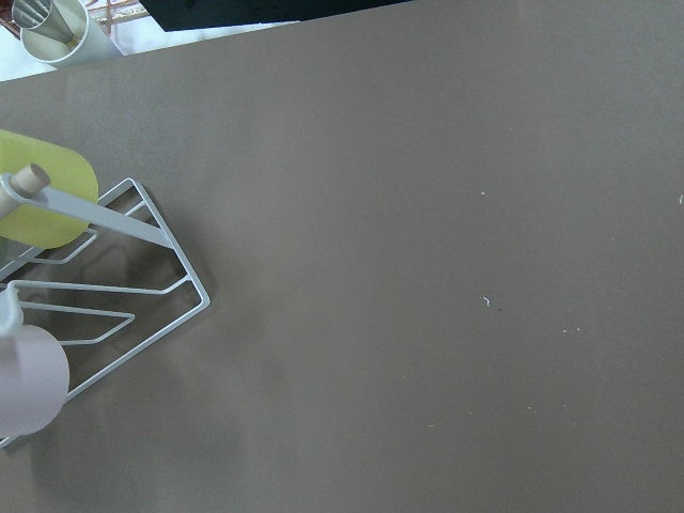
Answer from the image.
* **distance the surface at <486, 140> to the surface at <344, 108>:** 12.2 centimetres.
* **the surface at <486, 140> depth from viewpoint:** 40.6 centimetres.
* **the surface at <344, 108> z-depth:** 42.7 centimetres.
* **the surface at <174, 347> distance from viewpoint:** 41.9 centimetres.
